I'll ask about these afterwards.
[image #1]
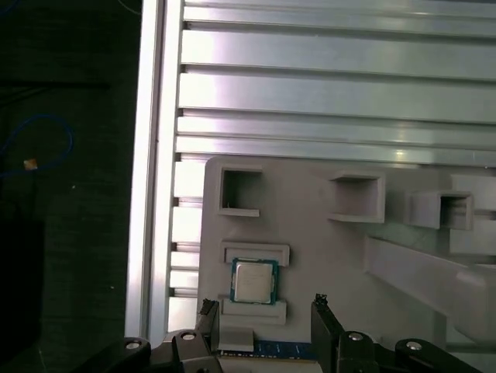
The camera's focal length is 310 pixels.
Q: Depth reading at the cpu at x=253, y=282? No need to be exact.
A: 25 cm
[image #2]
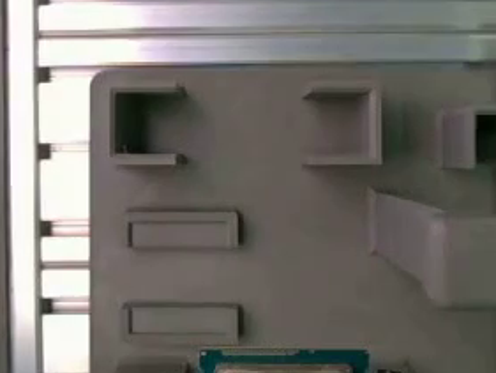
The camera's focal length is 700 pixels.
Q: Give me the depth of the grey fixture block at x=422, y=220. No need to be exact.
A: 23 cm
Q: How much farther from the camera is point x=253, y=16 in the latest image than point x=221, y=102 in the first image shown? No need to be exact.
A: 8 cm
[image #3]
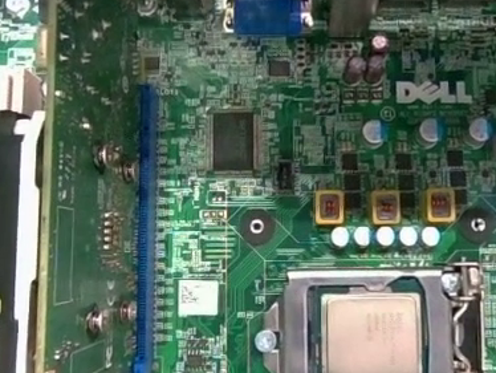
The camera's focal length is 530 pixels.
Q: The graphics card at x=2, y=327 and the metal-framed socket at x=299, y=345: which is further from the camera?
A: the metal-framed socket
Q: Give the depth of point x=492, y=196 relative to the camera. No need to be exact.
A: 17 cm
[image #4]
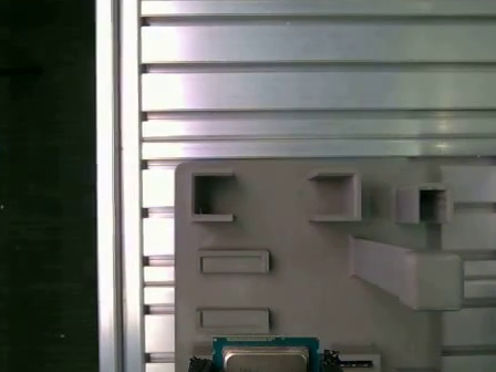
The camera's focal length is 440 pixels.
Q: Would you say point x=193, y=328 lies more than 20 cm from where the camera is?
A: yes
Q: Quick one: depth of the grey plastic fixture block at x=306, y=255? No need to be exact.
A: 35 cm
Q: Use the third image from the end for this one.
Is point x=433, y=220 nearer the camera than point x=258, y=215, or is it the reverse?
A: point x=433, y=220
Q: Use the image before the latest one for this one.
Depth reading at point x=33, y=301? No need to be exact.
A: 11 cm
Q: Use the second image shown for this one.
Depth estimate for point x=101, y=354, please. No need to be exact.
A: 36 cm
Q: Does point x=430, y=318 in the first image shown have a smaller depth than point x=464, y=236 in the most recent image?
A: yes
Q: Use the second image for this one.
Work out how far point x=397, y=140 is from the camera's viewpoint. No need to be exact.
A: 36 cm
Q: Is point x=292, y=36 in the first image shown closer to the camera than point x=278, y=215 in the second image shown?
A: yes
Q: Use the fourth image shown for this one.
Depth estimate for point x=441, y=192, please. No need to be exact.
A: 33 cm
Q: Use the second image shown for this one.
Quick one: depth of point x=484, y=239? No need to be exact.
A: 22 cm
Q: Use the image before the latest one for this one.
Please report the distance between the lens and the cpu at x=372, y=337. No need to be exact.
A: 16 cm
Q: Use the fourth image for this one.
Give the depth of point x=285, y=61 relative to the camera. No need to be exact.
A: 37 cm
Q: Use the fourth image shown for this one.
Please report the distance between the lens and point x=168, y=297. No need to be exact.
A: 36 cm
